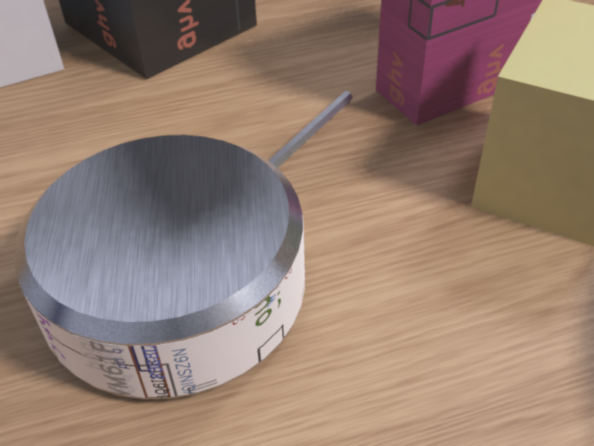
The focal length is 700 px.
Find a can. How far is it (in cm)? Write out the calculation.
Location: (164, 264)
Endpoints: (40, 326), (298, 202)
Size in the image = √((298 − 40)² + (326 − 202)²) = 286 px
True size ≈ 8.1 cm
Distance = focal length × true size / size in the image = 700 × 8.1 / 286 = 19.8 cm
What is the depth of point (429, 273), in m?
0.23
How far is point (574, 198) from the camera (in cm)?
23.1
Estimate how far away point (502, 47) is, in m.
0.28
